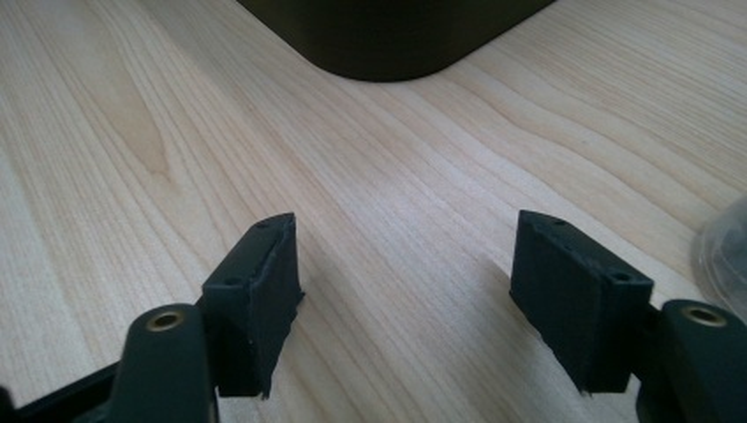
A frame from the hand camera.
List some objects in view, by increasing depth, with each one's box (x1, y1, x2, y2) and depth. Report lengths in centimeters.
clear plastic container: [694, 197, 747, 323]; 10.5 cm
black container: [238, 0, 553, 81]; 13.3 cm

